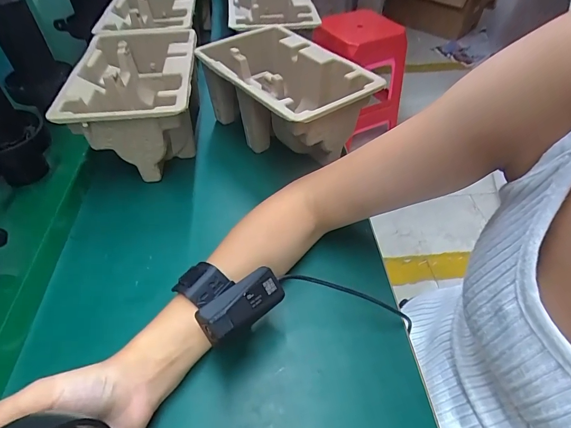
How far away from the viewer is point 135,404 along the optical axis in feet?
0.81

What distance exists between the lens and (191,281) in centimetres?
29.5

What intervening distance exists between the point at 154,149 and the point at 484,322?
0.37 m

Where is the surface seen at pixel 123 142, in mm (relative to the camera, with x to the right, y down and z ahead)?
(-182, -81, 396)

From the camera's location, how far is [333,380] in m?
0.30

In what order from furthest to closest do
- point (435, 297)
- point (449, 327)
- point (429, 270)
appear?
point (429, 270), point (435, 297), point (449, 327)

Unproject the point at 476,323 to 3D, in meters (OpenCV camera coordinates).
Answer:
(0.141, 0.080, 0.259)

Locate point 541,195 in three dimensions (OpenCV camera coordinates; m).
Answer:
(0.164, -0.012, 0.226)

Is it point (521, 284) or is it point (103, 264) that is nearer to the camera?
point (521, 284)

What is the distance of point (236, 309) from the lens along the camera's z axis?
10.33 inches

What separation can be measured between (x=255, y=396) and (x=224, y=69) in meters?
0.37

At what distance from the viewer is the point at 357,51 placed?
1.21 metres

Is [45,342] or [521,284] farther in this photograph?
[45,342]

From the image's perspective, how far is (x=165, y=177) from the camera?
466 mm

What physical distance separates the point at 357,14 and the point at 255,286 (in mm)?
1544

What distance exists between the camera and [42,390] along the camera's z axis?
0.21m

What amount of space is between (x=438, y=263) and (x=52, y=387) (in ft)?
3.93

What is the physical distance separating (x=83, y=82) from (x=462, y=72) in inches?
84.69

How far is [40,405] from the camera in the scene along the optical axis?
21.0 centimetres

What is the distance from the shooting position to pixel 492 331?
0.805 feet

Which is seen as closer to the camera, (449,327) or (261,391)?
(261,391)

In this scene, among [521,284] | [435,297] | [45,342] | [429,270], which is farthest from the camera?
[429,270]

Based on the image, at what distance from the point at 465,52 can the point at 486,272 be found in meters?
2.18
